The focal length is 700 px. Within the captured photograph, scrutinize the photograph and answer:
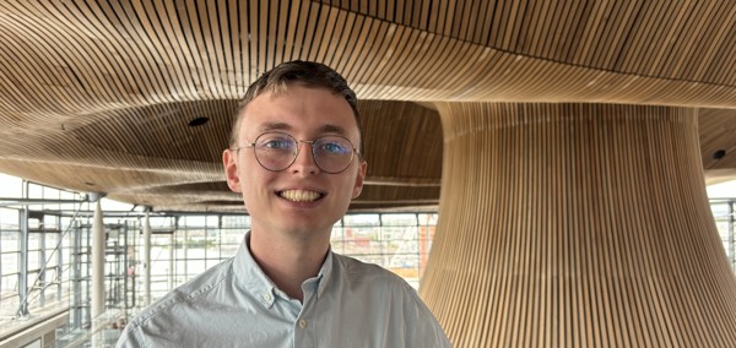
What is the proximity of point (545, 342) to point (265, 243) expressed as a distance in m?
4.37

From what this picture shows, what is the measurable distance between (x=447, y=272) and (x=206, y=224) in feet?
68.3

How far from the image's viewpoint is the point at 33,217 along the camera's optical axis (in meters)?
16.2

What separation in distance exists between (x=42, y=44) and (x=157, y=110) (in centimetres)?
600

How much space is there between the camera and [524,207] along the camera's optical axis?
5.75 meters

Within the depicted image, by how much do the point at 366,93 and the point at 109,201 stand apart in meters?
20.4

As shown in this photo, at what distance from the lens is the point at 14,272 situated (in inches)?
603

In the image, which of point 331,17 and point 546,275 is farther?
point 546,275

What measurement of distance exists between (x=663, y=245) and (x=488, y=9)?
298 centimetres

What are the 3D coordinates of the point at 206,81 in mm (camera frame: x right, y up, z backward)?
(-1005, 577, -4375)

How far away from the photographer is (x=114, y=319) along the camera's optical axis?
623 inches

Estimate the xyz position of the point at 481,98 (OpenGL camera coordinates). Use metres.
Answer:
(0.76, 0.51, -4.73)

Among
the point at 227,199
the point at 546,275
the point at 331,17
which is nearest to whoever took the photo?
the point at 331,17

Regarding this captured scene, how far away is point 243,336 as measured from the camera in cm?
126

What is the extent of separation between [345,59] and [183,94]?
155 centimetres

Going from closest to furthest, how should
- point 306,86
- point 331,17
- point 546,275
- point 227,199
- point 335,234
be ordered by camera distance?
point 306,86 → point 331,17 → point 546,275 → point 227,199 → point 335,234

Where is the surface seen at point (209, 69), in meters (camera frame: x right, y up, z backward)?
(-0.91, 0.60, -4.04)

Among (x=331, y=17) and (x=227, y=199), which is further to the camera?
(x=227, y=199)

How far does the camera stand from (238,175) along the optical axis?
1.37 m

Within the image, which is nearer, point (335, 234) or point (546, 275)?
point (546, 275)

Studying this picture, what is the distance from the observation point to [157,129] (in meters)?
10.1

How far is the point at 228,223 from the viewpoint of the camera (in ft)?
84.9

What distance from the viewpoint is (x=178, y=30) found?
331 centimetres
